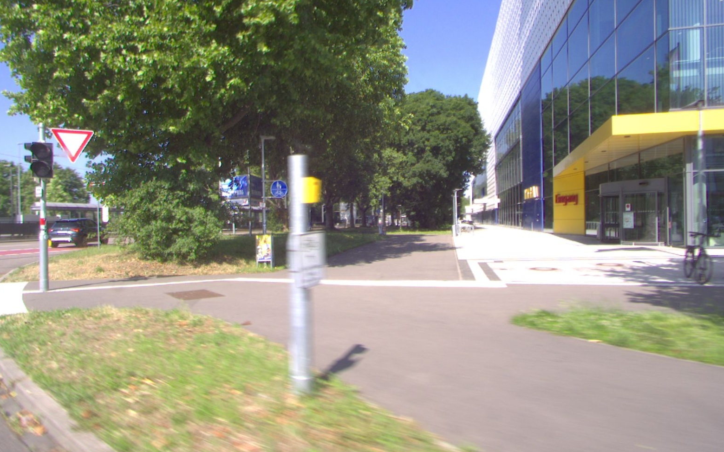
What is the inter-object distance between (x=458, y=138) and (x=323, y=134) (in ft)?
87.6

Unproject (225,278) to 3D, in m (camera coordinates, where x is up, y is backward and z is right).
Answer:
(-1.36, -12.27, -3.73)

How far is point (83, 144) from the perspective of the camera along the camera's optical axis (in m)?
10.2

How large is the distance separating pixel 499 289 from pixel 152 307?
279 inches

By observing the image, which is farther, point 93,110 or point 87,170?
point 87,170

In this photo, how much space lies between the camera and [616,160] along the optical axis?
26310 millimetres

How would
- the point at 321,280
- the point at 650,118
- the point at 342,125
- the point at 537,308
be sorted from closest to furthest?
the point at 321,280 → the point at 537,308 → the point at 650,118 → the point at 342,125

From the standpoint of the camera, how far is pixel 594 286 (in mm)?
10595

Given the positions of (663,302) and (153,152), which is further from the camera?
(153,152)

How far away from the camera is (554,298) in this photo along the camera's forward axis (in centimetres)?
910

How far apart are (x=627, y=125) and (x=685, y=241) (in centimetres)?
713

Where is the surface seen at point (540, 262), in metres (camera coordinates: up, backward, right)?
(-1.20, -15.78, 6.08)

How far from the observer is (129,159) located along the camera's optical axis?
16.4 m

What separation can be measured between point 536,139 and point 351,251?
88.2 feet

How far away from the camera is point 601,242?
24.1 metres

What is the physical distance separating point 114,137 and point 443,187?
48.5 metres

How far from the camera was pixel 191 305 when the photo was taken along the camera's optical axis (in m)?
7.97

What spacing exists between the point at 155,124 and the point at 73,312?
26.4ft

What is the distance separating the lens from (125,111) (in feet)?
45.1

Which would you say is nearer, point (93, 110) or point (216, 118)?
point (93, 110)

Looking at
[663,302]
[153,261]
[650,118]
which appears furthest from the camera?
[650,118]

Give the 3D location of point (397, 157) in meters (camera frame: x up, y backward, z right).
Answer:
(7.97, -55.20, 4.23)

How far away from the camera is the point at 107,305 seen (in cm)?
756
